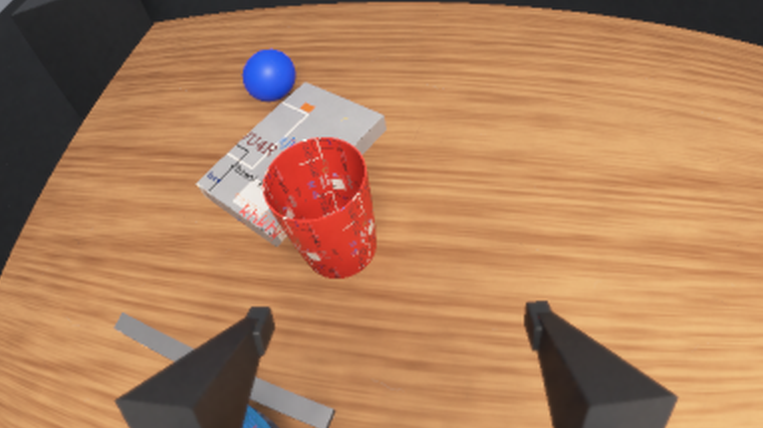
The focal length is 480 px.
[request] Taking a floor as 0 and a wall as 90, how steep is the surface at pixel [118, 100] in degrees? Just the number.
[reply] 0
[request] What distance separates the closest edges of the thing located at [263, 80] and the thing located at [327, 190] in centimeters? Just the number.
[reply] 15.0
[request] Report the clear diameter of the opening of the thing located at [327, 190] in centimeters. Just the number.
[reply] 6.7
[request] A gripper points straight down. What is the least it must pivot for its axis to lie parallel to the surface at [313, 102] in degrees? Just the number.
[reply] 90
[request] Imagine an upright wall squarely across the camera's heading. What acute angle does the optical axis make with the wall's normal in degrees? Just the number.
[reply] 55
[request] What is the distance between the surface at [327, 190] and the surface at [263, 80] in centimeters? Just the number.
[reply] 15.7
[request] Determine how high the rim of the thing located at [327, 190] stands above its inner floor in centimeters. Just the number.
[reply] 8.6
